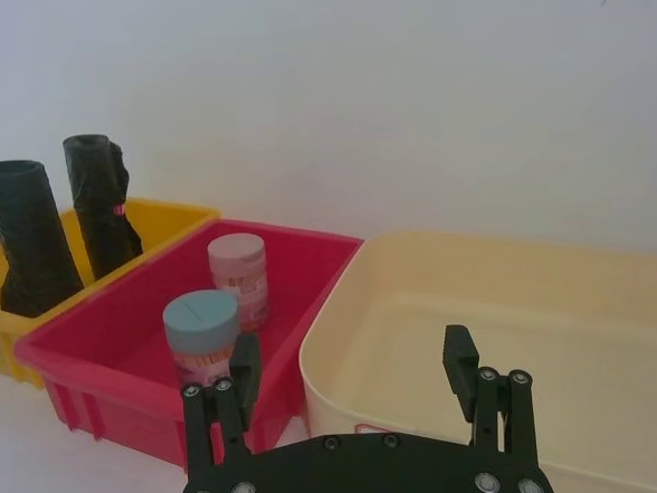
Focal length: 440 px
What's the z-distance of the yellow bin near (162,216) from the camera? Report lengths in cm.

about 51.9 centimetres

how far the yellow bin near (162,216) from the surface at (54,282)
Report lengths in cm.

about 16.5 centimetres

distance from camera to the surface at (519,139)? Report lengths in cm.

about 43.1 centimetres

Guess how far the surface at (303,144) is from the lens. Report lengths in cm.

about 51.2 centimetres

How far from the surface at (446,257) is the surface at (303,144)? Report lengths in cm.

about 21.0 centimetres

Tell me the distance from the viewpoint to the surface at (35,191). Report lengths in cm.

about 34.2 centimetres

